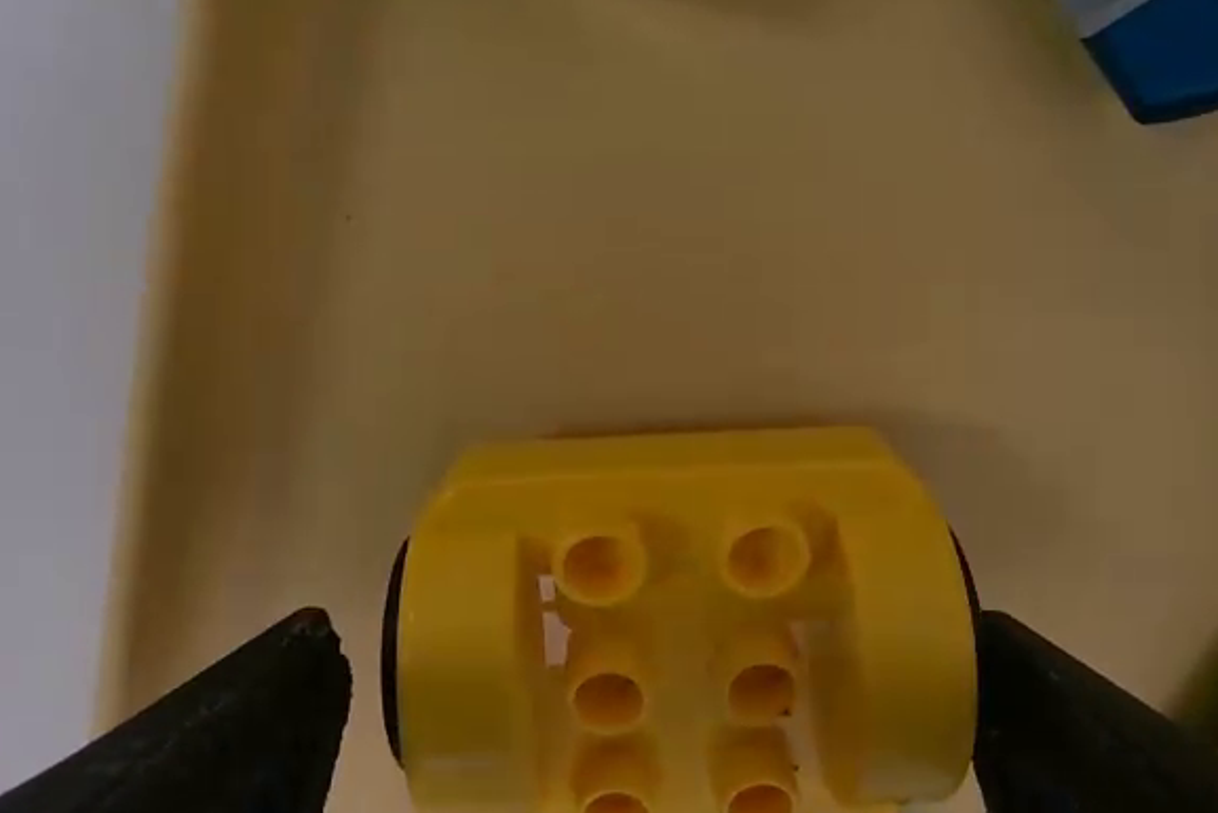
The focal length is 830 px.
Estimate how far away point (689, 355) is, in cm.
10.1
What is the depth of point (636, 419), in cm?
10.3
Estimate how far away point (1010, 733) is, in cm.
8.3
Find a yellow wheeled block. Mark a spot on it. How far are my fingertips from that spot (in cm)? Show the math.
Where the fingertips would meet: at (649, 657), depth ≈ 9.5 cm
Yellow wheeled block: at (680, 634), depth ≈ 8.9 cm
Ahead = object depth − fingertip depth = 8.9 − 9.5 = -0.6 cm
Right of the fingertips ≈ 0.3 cm
Down from the fingertips ≈ -0.5 cm
Total distance = √(ahead² + right² + down²) = √((-0.6)² + 0.3² + (-0.5)²) = 0.8 cm
